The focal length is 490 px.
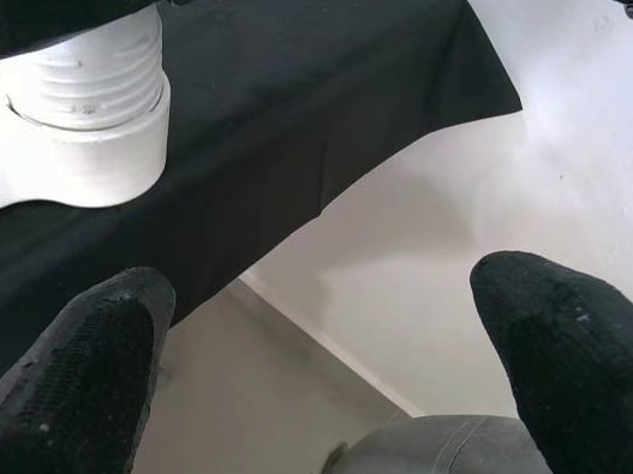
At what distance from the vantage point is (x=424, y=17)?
0.40 m

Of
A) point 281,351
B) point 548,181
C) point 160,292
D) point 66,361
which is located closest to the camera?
point 66,361

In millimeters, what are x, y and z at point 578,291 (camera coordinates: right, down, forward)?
(41, 9, 79)

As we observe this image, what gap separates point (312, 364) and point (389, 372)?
0.473 feet

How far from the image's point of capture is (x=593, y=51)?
0.40m

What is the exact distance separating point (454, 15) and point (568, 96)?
12.3 centimetres

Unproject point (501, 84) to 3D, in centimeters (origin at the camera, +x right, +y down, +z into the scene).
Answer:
(16.4, -13.6, 43.7)

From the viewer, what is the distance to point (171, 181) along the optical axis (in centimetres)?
23.7

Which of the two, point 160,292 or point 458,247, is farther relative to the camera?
point 458,247

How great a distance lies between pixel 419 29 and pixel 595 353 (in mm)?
382

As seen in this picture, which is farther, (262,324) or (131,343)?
(262,324)

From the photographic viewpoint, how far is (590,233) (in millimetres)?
488

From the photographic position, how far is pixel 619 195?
45.0cm

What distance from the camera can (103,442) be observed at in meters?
0.07

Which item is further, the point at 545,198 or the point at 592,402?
the point at 545,198

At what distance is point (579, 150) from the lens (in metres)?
0.45

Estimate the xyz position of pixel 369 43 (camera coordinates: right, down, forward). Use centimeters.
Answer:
(4.0, -14.6, 36.6)

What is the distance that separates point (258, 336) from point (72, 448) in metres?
0.89

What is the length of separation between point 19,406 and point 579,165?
1.621ft

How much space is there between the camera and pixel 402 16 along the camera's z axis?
0.40 metres

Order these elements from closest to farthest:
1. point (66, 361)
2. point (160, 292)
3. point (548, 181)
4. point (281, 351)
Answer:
1. point (66, 361)
2. point (160, 292)
3. point (548, 181)
4. point (281, 351)

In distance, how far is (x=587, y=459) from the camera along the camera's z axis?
68 mm

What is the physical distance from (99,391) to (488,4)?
479 millimetres
